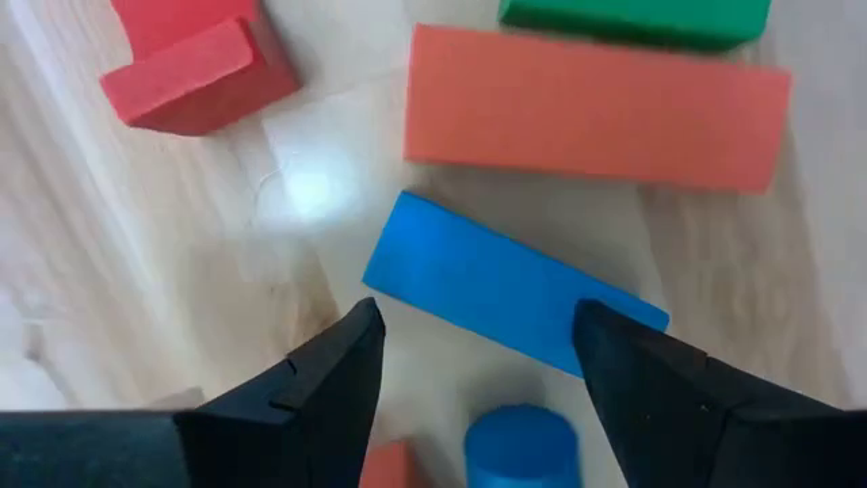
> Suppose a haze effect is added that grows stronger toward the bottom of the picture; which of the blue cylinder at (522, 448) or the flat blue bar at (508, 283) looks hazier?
the blue cylinder
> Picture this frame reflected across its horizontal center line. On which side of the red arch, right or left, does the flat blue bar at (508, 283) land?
right
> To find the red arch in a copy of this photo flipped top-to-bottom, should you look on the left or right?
left
